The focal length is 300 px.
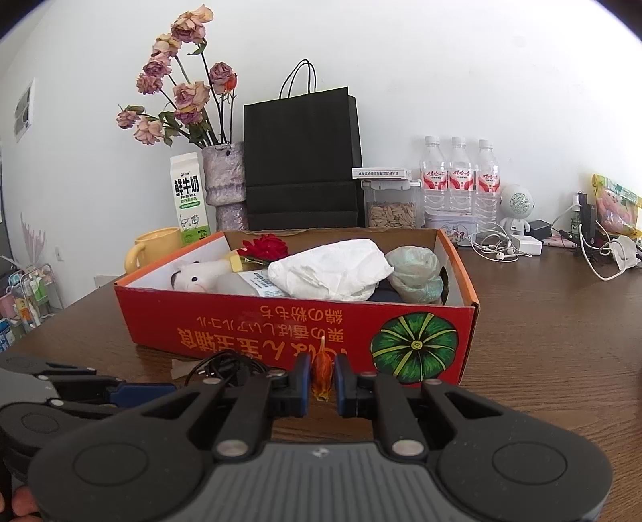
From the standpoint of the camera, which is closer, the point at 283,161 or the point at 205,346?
the point at 205,346

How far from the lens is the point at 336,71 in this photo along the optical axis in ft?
1.892

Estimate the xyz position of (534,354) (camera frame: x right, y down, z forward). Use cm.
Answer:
(19.7, 5.9, 22.1)

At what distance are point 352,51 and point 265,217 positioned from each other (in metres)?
0.468

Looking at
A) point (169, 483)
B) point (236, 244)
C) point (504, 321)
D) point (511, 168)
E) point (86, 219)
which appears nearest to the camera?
point (169, 483)

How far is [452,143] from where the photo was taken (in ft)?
1.847

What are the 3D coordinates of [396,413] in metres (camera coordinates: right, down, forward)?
(0.019, 0.031, 0.070)

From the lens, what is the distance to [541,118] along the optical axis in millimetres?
478

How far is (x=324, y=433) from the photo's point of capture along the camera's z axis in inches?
6.96

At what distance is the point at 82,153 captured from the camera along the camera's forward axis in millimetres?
871

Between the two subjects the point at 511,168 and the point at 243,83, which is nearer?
the point at 511,168

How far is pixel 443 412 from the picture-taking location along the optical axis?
0.220ft

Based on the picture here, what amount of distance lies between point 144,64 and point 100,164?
43.7 centimetres

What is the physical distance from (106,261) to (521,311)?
139.5cm

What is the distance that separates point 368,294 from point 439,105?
0.560 m

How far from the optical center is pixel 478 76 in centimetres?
48.9

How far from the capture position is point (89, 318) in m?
0.355

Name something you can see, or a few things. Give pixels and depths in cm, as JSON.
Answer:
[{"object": "dried orange petal", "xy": [322, 372], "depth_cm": 12.5}]
